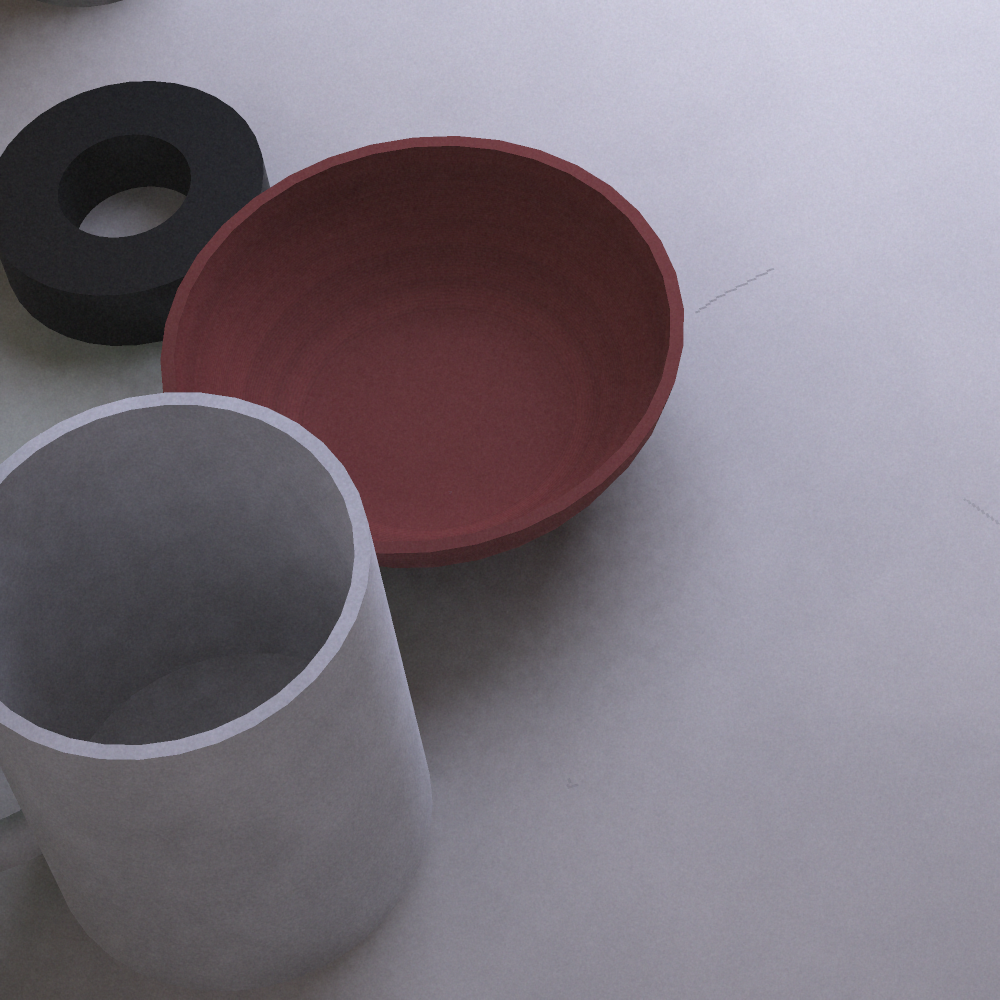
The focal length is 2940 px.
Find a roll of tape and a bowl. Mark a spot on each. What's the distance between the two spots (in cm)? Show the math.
Roll of tape: at (104, 164), depth ≈ 71.0 cm
Bowl: at (442, 334), depth ≈ 67.9 cm
Difference in the image plane ≈ 9.3 cm
Depth difference = 71.0 − 67.9 = 3.1 cm
Distance = √(difference in the image plane² + depth difference²) = √(9.3² + 3.1²) = 9.8 cm
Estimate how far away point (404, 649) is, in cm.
63.5
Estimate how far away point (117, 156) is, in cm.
71.0
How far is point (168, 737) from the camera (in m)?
0.624
